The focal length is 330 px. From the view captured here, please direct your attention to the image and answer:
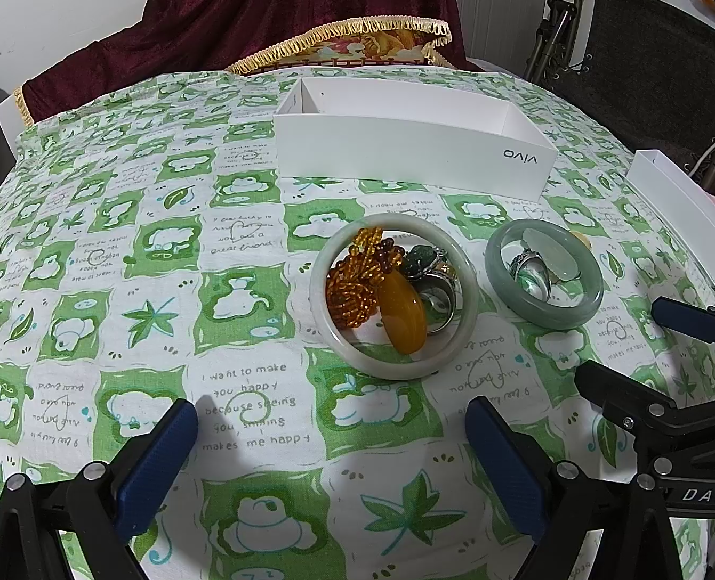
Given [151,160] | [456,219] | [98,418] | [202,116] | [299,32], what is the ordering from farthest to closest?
[299,32], [202,116], [151,160], [456,219], [98,418]

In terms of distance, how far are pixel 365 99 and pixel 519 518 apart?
0.280 meters

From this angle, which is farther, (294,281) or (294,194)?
(294,194)

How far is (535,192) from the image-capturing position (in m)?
0.204

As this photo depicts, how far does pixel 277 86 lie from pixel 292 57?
4.87 inches

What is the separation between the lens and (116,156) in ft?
0.776

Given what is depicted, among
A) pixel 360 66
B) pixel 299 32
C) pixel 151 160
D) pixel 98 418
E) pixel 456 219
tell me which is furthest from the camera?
pixel 360 66

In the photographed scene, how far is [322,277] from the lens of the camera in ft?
0.411

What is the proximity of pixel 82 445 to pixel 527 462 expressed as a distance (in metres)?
0.157

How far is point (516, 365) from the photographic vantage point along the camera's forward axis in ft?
0.414

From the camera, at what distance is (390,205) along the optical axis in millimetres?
188

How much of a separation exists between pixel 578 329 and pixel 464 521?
0.111 m

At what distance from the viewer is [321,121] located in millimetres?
175

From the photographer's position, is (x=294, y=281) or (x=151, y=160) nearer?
(x=294, y=281)

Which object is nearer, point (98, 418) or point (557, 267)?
point (98, 418)

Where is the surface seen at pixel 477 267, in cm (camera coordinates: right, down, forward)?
(6.3, -1.2, 16.2)

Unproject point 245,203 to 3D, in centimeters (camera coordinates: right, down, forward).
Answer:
(-6.7, -5.3, 18.5)

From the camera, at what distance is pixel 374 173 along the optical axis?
19.9 cm

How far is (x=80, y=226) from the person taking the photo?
0.168 meters

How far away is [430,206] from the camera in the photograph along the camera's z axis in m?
0.192

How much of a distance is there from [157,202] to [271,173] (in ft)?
0.262

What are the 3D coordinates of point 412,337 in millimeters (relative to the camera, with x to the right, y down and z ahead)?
(20, 17, 119)

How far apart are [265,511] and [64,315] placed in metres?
0.146
